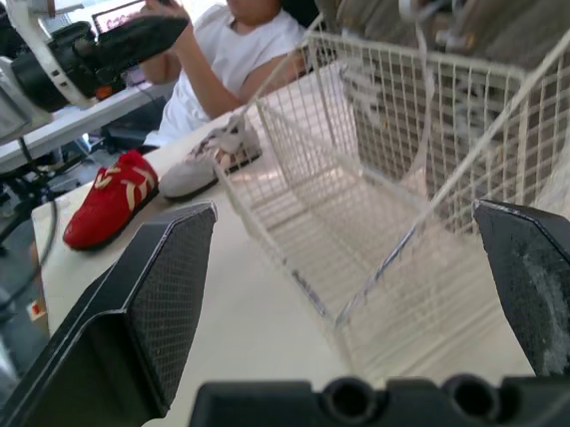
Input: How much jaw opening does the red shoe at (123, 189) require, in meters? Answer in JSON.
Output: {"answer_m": 0.068}
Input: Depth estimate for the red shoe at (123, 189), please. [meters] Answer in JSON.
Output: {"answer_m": 0.522}
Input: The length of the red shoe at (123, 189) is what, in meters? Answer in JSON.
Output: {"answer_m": 0.152}
